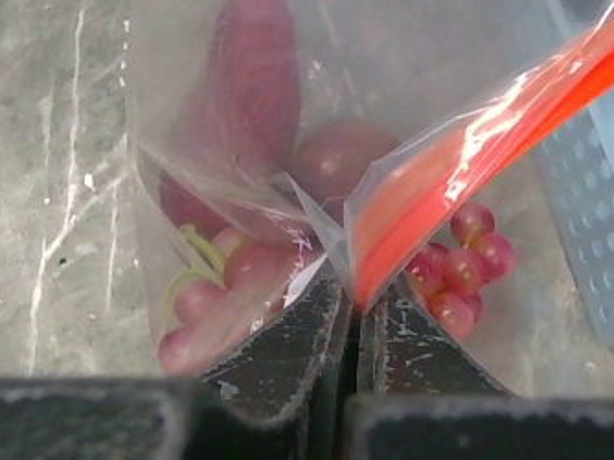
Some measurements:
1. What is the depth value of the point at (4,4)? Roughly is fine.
About 37 centimetres.
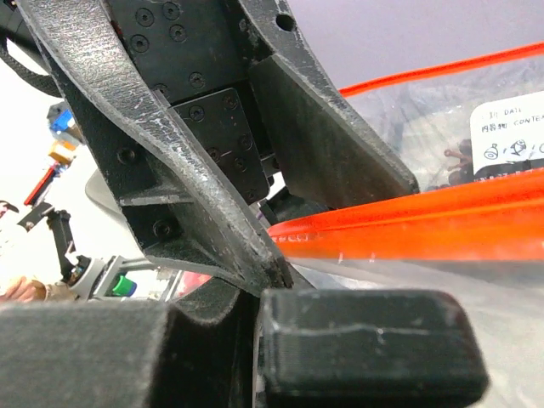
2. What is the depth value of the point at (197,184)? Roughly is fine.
About 9 centimetres.
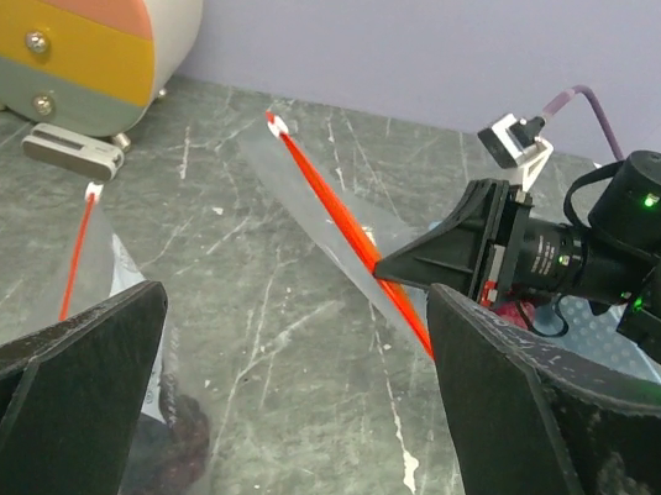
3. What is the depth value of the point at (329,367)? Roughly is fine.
About 51 centimetres.
